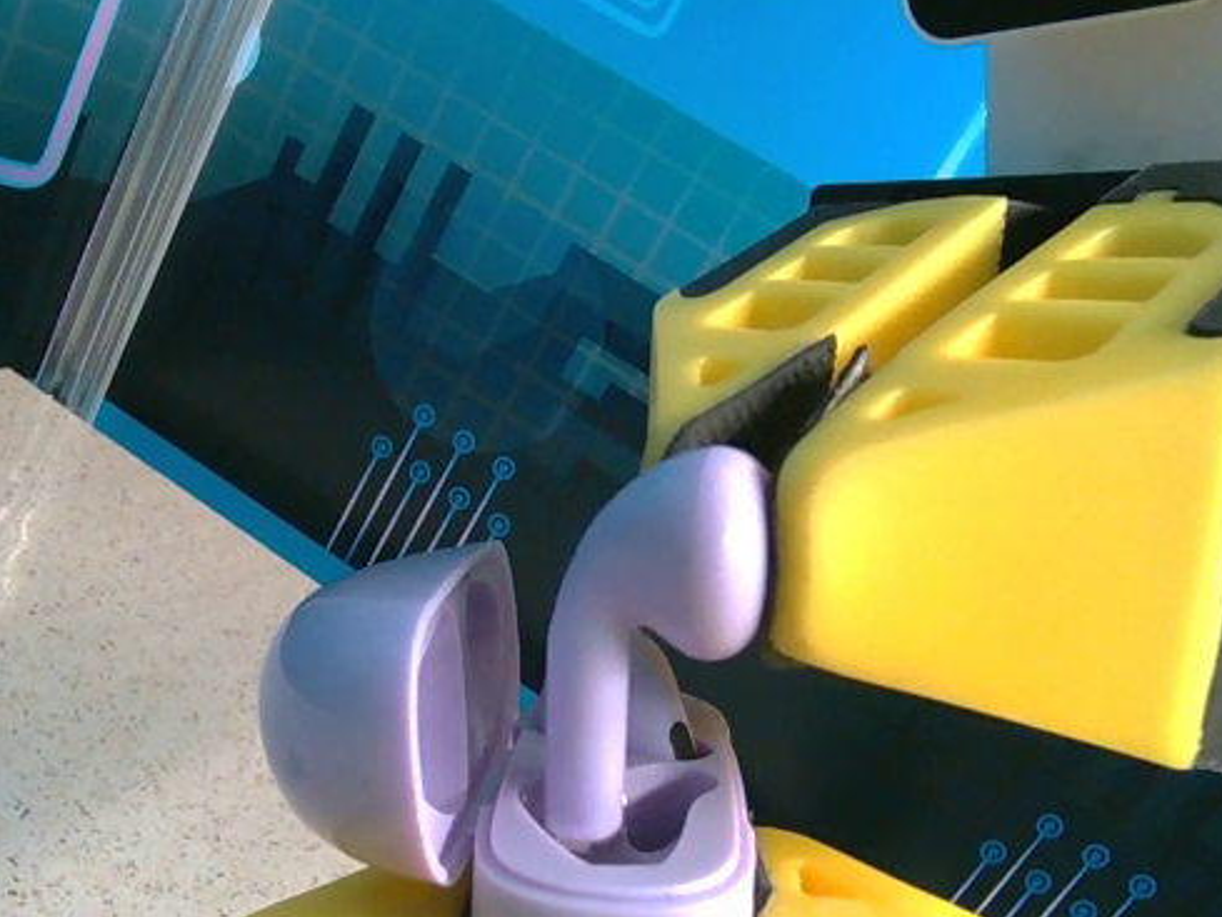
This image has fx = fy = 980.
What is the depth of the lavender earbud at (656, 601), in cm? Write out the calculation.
Real span ~ 2.6 cm
Edge pixels: (548, 757), (754, 462)
Apparent span = sqrt((754 - 548)**2 + (757 - 462)**2) = 360 px
Distance from the camera = focal length * real span / apparent span = 980 * 2.6 / 360 = 7.1 cm
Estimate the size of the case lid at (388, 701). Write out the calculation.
Real span ~ 2.3 cm
Edge pixels: (388, 563), (388, 870)
Apparent span = 870 - 563 = 307 px
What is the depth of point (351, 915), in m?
0.071
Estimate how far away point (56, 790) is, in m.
0.416
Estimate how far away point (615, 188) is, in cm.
67.6
